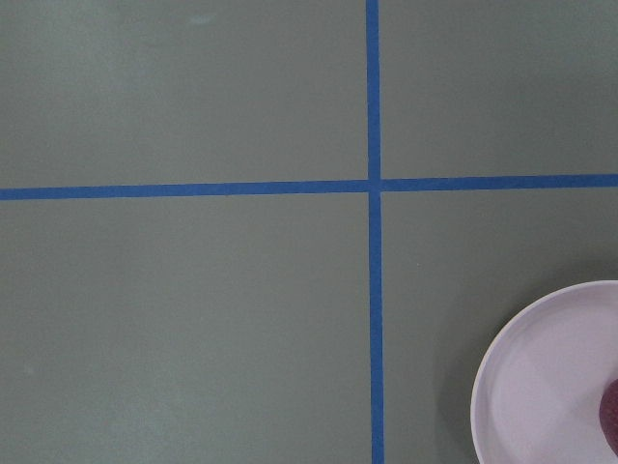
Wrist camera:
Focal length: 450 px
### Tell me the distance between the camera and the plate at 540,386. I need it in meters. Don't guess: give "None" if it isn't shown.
0.347

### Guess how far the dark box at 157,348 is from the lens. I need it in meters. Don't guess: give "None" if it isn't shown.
None

